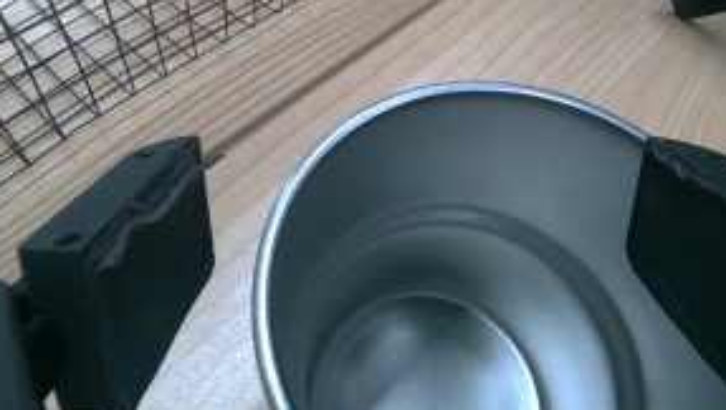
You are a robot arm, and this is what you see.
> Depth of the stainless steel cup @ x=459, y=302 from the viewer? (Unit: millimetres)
145
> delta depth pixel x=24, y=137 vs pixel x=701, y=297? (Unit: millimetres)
101
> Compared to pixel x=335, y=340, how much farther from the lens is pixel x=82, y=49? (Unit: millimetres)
65
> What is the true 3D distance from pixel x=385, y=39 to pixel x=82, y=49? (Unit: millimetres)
115
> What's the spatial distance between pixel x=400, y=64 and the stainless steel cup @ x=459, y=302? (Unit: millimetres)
107
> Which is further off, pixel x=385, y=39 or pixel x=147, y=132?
pixel x=385, y=39
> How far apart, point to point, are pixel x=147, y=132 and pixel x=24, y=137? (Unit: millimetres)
38
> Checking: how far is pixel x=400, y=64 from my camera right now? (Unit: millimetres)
214
